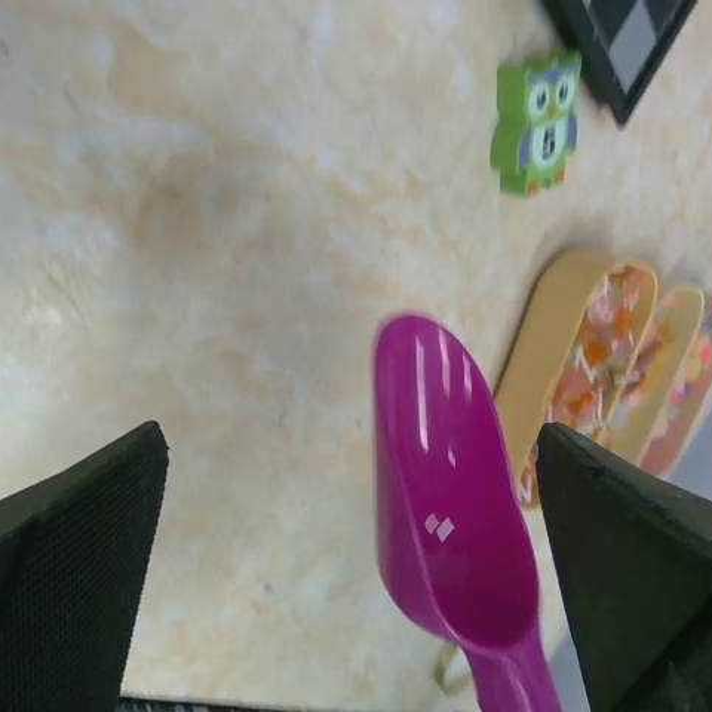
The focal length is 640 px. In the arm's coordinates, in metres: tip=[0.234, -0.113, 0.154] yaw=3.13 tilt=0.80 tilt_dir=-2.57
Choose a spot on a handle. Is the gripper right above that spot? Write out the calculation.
Handle: pixel (506, 674)
Going straight down, the gripper lands at: (113, 279)
Offset right in the picture ≈ 0.056 m
Offset up in the picture ≈ -0.112 m
Picture right, in the arm's axes = (cos(yaw), sin(yaw)) = (cos(3.13), sin(3.13)) = (-1.000, 0.012)
Picture up, in the arm's axes = (-sin(yaw), cos(yaw)) = (-0.012, -1.000)
Move = offset right × picture right + offset up × picture up = 0.056 × (-1.000, 0.012) + (-0.112) × (-0.012, -1.000) = (-0.055, 0.113) m
Target = tip + move = (0.234, -0.113) + (-0.055, 0.113) = (0.179, 0.000) m
Length of the move = √((-0.055)² + 0.113²) = 0.126 m
Lined up (within 0.02 m)? 0.126 ≥ 0.02, so no
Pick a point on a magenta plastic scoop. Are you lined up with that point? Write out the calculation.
Magenta plastic scoop: pixel (454, 540)
Going straight down, the gripper lands at: (113, 279)
Offset right in the picture ≈ 0.058 m
Offset up in the picture ≈ -0.073 m
Picture right, in the arm's axes = (cos(yaw), sin(yaw)) = (cos(3.13), sin(3.13)) = (-1.000, 0.012)
Picture up, in the arm's axes = (-sin(yaw), cos(yaw)) = (-0.012, -1.000)
Move = offset right × picture right + offset up × picture up = 0.058 × (-1.000, 0.012) + (-0.073) × (-0.012, -1.000) = (-0.057, 0.074) m
Target = tip + move = (0.234, -0.113) + (-0.057, 0.074) = (0.177, -0.039) m
Length of the move = √((-0.057)² + 0.074²) = 0.093 m
Lined up (within 0.02 m)? 0.093 ≥ 0.02, so no
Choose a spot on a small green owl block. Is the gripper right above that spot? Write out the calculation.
Small green owl block: pixel (537, 85)
Going straight down, the gripper lands at: (113, 279)
Offset right in the picture ≈ 0.223 m
Offset up in the picture ≈ 0.063 m
Picture right, in the arm's axes = (cos(yaw), sin(yaw)) = (cos(3.13), sin(3.13)) = (-1.000, 0.012)
Picture up, in the arm's axes = (-sin(yaw), cos(yaw)) = (-0.012, -1.000)
Move = offset right × picture right + offset up × picture up = 0.223 × (-1.000, 0.012) + 0.063 × (-0.012, -1.000) = (-0.224, -0.060) m
Target = tip + move = (0.234, -0.113) + (-0.224, -0.060) = (0.010, -0.173) m
Length of the move = √((-0.224)² + (-0.060)²) = 0.232 m
Lined up (within 0.02 m)? 0.232 ≥ 0.02, so no
